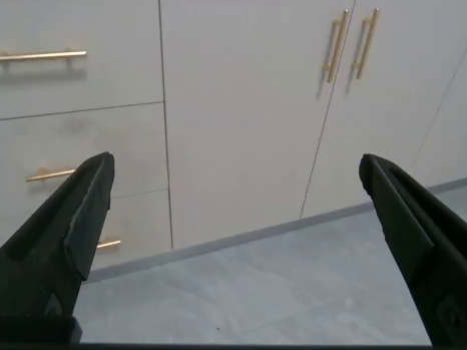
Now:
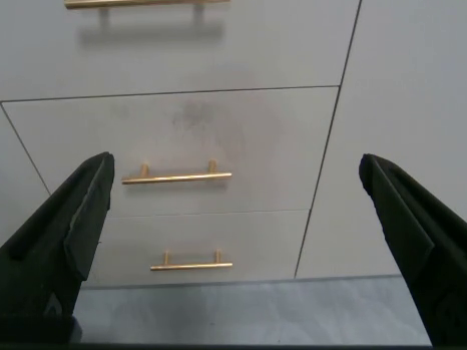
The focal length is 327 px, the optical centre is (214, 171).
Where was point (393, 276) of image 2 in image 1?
[248, 240]
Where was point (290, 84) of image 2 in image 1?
[133, 102]
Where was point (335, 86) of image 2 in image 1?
[161, 102]
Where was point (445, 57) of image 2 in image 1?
[216, 82]
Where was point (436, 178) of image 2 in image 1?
[240, 155]
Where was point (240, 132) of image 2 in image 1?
[107, 137]
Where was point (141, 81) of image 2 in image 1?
[34, 107]
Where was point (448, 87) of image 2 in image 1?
[224, 98]
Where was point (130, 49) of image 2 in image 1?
[25, 87]
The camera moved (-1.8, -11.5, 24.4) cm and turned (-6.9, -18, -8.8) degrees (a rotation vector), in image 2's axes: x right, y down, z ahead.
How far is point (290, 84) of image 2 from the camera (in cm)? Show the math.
In image 1: (133, 102)
Lens distortion: small
Without the rotation = (133, 102) rotated by (6.9, 18, 8.8) degrees = (251, 58)
Parallax in x = 251 - 290 = -39 px
Pixels from centre = 251 - 214 = 37 px
Depth = (focal length · move right - pixels from centre · move ahead) / parallax = (327 · (-1.8) - 37 · 24.4) / (-39) = (-588.6 - 902.8) / (-39) = -1491.4 / (-39) = 38.2 cm
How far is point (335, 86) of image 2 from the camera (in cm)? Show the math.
In image 1: (161, 102)
Lens distortion: small
Without the rotation = (161, 102) rotated by (6.9, 18, 8.8) degrees = (279, 59)
Parallax in x = 279 - 335 = -56 px
Pixels from centre = 279 - 214 = 65 px
Depth = (focal length · move right - pixels from centre · move ahead) / parallax = (327 · (-1.8) - 65 · 24.4) / (-56) = (-588.6 - 1586) / (-56) = -2174.6 / (-56) = 38.8 cm
